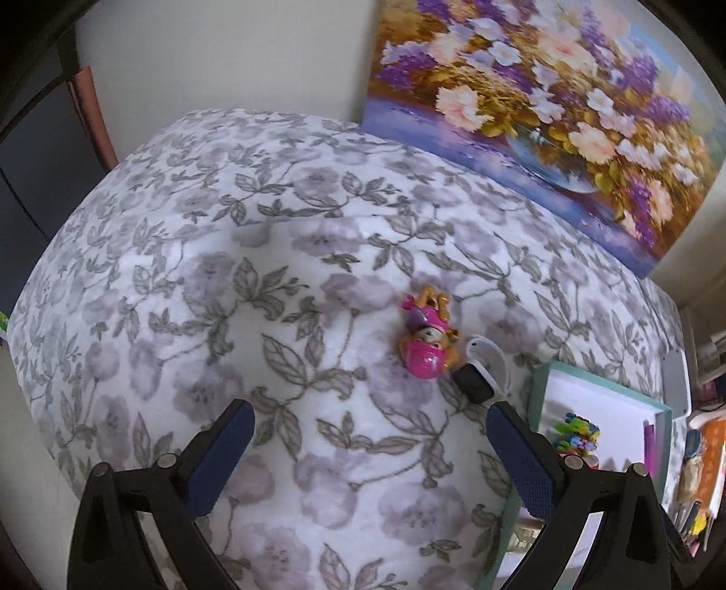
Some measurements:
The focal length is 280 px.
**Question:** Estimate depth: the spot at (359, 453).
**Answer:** ~0.201 m

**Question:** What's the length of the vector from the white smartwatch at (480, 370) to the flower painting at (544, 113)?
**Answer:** ~0.366 m

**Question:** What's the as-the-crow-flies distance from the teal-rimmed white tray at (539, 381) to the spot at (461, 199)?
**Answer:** ~0.248 m

